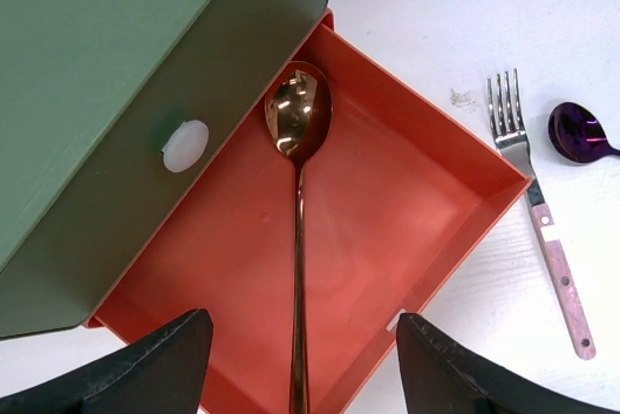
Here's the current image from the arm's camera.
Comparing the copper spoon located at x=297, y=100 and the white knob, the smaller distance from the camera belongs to the white knob.
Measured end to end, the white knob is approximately 21 millimetres.
